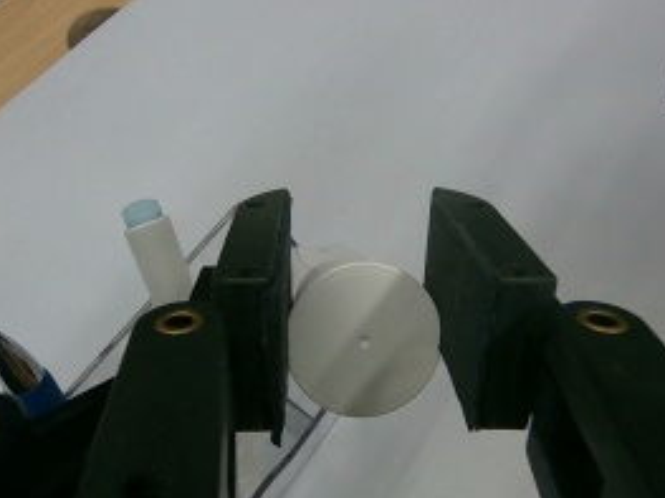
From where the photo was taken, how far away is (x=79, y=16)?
1.245ft

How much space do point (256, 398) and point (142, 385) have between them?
0.84 inches

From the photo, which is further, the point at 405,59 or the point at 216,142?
the point at 405,59

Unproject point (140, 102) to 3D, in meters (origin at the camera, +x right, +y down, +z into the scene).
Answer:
(-0.114, -0.087, 0.325)

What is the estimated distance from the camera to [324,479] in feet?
0.783

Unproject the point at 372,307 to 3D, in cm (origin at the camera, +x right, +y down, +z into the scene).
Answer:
(0.7, 0.9, 8.9)

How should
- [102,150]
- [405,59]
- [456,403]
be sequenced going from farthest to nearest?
[405,59], [102,150], [456,403]

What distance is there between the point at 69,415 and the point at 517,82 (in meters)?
0.325

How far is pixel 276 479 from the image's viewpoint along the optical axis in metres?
0.237

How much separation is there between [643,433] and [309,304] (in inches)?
2.00

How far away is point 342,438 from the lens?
246 mm

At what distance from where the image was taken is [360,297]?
0.292ft

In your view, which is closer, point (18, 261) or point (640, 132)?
point (18, 261)

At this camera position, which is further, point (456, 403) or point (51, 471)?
point (456, 403)

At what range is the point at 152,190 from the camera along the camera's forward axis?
300mm

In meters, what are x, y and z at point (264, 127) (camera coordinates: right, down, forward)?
(-0.040, -0.070, 0.319)

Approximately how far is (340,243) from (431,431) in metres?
0.102

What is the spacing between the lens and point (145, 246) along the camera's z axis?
0.144m

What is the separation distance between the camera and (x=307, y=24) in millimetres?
353

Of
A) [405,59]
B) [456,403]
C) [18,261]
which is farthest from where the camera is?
[405,59]

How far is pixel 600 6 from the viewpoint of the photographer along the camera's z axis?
1.182 ft

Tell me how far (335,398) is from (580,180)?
0.258 meters
